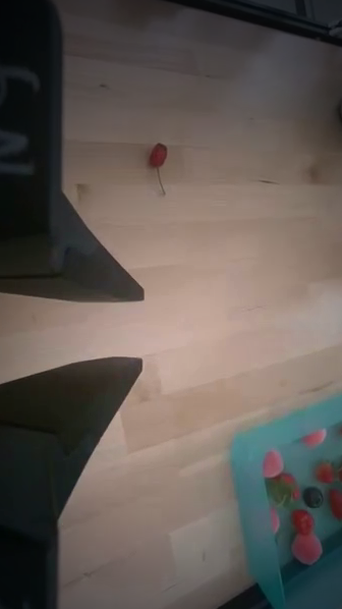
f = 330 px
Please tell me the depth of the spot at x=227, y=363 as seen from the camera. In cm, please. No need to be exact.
40
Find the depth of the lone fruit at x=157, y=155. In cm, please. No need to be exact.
35
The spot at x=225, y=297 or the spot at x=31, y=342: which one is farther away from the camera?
spot at x=225, y=297
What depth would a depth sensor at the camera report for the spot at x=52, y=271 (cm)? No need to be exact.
6
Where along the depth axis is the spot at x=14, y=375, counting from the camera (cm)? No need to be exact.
30
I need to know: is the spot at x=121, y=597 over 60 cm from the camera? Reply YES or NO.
NO
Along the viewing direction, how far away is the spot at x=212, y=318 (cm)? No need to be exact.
39
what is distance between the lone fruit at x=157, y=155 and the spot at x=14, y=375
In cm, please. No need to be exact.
27
